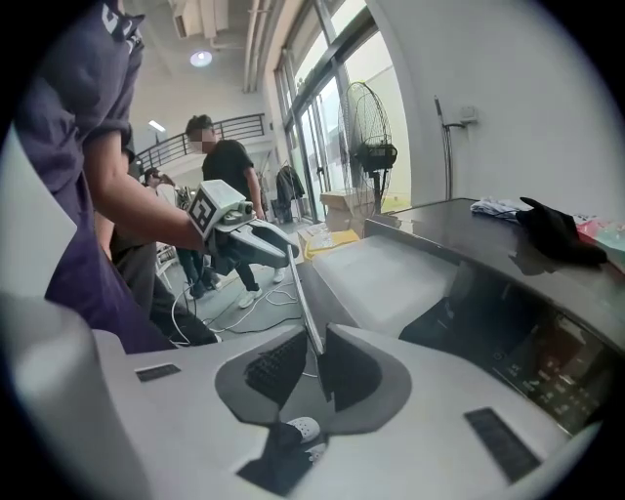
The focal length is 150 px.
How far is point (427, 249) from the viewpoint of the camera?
0.581 feet

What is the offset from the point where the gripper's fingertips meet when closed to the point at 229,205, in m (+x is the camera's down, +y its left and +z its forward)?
(-0.127, 0.132, 0.105)

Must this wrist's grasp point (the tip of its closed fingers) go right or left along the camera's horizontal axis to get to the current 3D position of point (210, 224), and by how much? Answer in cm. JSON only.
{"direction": "left", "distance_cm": 15.4}

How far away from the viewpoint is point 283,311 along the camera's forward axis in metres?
1.29

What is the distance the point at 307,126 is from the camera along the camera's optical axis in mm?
2418

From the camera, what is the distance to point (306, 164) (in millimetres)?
3033

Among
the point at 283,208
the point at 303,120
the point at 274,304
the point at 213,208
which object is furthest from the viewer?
the point at 283,208

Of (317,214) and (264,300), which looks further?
(317,214)

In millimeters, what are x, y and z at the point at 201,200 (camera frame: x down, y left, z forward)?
(-79, 177, 190)

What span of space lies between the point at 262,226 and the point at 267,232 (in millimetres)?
16

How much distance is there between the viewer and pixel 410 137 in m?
0.66

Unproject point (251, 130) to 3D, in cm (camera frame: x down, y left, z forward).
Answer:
(-394.1, 208.7, 379.5)

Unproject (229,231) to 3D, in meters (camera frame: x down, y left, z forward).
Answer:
(-0.030, 0.133, 0.207)

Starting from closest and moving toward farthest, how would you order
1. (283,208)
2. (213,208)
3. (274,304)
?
1. (213,208)
2. (274,304)
3. (283,208)

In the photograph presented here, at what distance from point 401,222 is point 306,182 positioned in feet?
11.32

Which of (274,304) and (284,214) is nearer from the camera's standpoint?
(274,304)

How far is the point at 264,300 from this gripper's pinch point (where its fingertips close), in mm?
1516

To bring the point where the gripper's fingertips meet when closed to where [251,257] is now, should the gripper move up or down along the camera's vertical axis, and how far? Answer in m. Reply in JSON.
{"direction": "up", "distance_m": 0.044}

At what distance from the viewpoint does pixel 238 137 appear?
3.75m

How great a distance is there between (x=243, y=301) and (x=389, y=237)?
1.62 m

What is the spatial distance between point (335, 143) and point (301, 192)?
5.631ft

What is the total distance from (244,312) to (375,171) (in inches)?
63.06

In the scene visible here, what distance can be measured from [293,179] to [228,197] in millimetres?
3431

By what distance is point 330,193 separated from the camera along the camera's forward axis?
58.06 inches

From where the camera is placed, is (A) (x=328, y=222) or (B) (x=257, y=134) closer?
(A) (x=328, y=222)

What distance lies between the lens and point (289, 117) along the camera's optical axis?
2798mm

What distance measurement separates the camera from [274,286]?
5.305 ft
